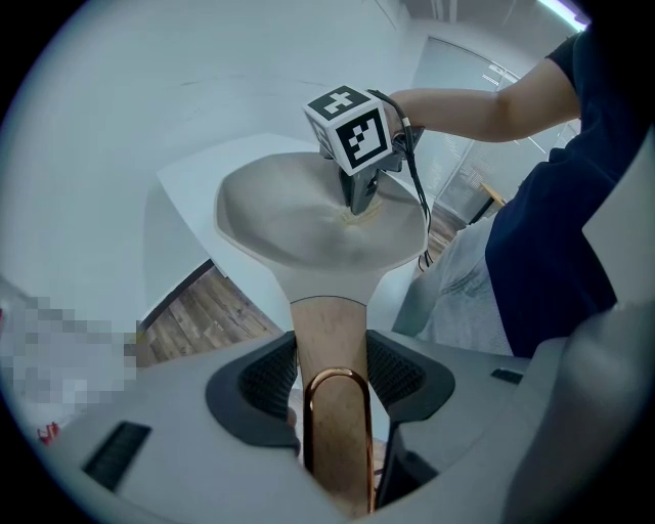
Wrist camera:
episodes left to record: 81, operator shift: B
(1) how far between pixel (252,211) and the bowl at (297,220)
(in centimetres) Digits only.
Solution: 8.4
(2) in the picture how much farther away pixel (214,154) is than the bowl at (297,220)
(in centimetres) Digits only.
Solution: 17.8
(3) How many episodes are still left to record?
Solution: There are 81 episodes left to record.
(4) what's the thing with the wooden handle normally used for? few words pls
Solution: Cooking or frying food
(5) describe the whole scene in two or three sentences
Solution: A gripper with black ridged fingers holds a pale pan by its wooden handle over a white table. A person in a dark blue short-sleeved top stands on the right, with a second device carrying a cube of black-and-white markers reaching into the pan. Behind them are white walls, glass panels and a wood-look floor.
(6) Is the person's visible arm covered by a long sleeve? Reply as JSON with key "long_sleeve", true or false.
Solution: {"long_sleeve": false}
